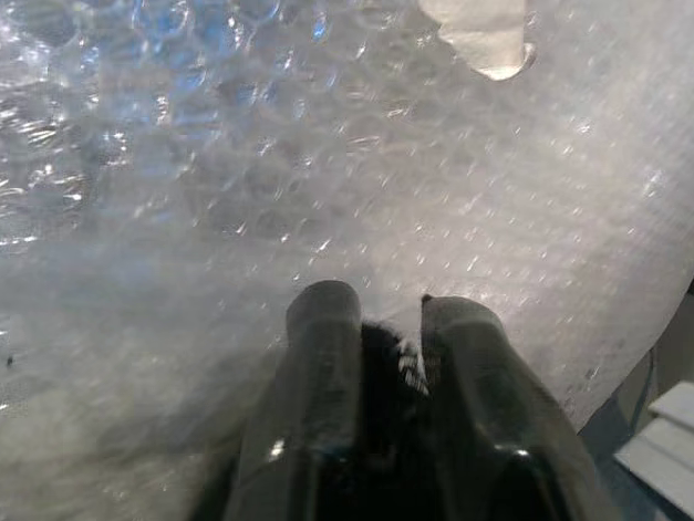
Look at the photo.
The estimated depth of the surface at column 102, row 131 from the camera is 7.7 centimetres.
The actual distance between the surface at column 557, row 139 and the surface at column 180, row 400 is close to 12.6 centimetres.
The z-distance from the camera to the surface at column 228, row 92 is 8.3 centimetres.
